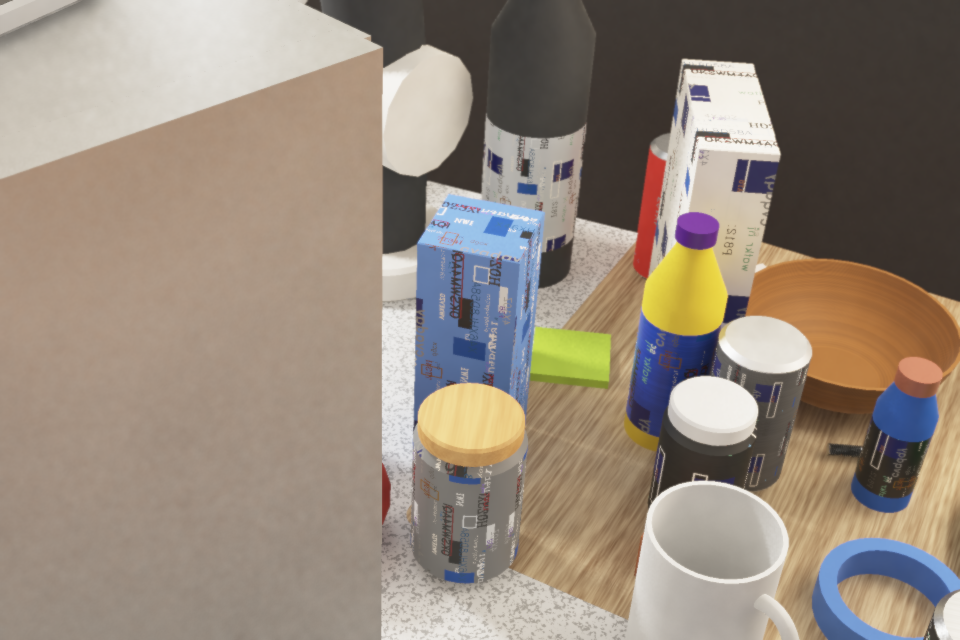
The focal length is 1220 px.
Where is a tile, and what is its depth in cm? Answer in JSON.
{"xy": [570, 357], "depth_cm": 103.0}
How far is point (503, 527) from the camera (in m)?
0.806
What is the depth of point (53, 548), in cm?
33.2
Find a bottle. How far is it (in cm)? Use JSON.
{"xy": [676, 325], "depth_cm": 88.0}
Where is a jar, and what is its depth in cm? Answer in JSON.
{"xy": [467, 482], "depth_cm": 77.0}
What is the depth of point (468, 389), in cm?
80.7
